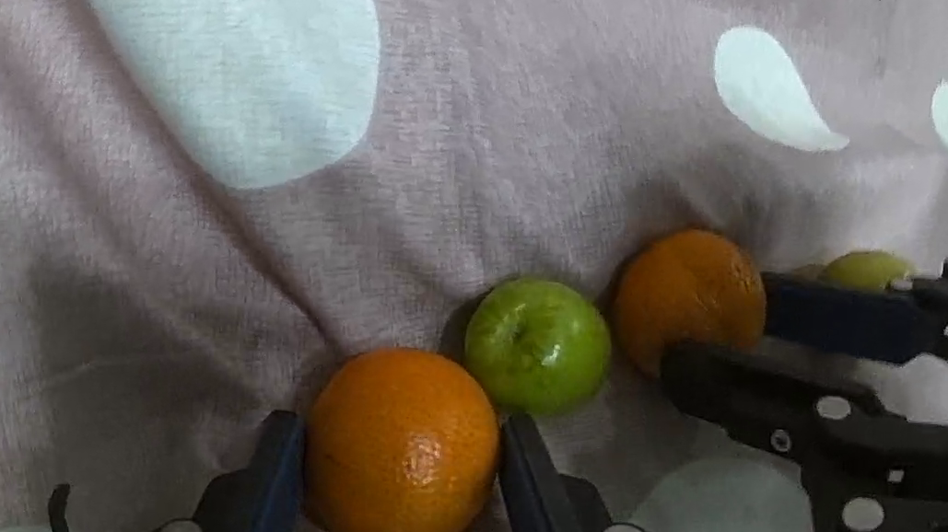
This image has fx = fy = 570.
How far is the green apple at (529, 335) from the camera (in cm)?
12.8
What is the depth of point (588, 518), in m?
0.084
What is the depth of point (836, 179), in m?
0.146
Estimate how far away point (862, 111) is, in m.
0.194
